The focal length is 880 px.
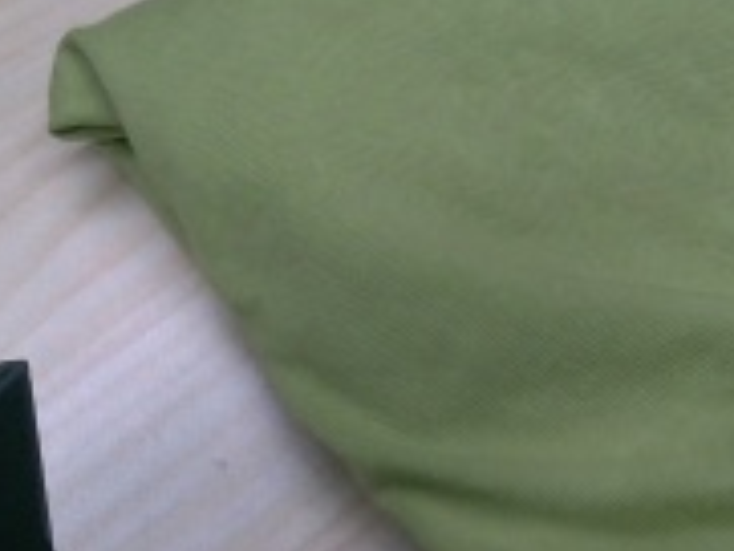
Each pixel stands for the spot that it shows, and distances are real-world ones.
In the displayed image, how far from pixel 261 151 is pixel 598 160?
6.0 cm

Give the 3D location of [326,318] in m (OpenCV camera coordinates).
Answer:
(-0.007, 0.007, 0.145)

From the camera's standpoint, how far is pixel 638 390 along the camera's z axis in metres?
0.140

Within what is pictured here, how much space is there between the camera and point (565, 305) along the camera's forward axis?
0.142m

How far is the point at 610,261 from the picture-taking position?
0.489 ft

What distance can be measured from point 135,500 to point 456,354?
61mm

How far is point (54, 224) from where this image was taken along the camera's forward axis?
0.179 m

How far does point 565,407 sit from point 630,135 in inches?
2.21

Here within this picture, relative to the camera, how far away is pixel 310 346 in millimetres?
146

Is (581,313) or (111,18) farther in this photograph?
(111,18)

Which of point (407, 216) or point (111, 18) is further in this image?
point (111, 18)

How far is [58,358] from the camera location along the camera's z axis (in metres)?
0.165

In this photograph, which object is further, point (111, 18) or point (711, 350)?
point (111, 18)

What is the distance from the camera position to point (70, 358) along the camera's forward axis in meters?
0.165

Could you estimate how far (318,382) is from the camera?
0.146 meters

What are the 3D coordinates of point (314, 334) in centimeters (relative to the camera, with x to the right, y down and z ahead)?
(-0.9, 1.0, 14.6)

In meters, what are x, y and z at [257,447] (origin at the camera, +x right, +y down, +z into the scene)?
(-0.019, 0.031, 0.156)

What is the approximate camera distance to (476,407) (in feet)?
0.451

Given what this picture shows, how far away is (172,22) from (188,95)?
0.017 metres

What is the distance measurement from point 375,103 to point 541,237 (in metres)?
0.038

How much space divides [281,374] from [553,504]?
5.0 centimetres
